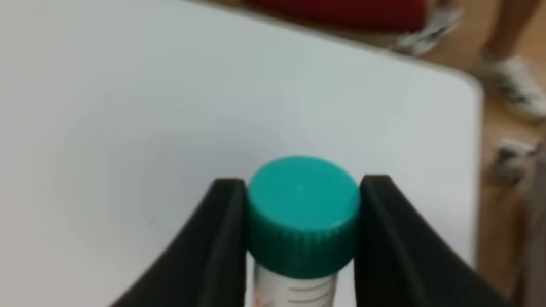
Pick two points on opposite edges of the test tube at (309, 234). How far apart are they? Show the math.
Physical size ≈ 1.9 cm
Opposite edges: (248, 234), (356, 234)
Size in pixels = 356 - 248 = 108 px
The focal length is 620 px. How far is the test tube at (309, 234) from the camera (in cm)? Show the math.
Depth = focal length * physical size / size in pixels = 620 * 1.9 / 108 = 10.9 cm
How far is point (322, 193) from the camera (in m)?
0.113
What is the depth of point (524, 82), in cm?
167.8
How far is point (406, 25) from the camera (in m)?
1.226
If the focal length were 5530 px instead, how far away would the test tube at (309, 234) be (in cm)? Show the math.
Depth = focal length * physical size / size in pixels = 5530 * 1.9 / 108 = 97.3 cm
